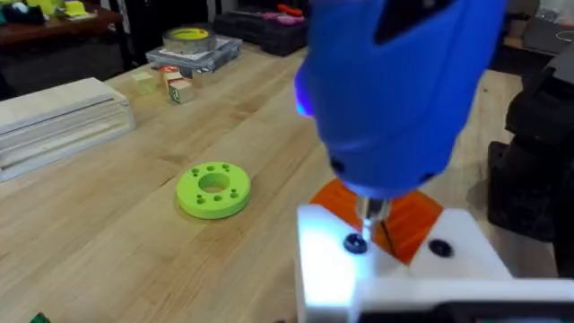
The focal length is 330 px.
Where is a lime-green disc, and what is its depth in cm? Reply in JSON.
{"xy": [213, 185], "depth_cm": 41.6}
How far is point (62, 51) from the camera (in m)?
2.974
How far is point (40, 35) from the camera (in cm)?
118.2
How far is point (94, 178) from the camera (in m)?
0.419
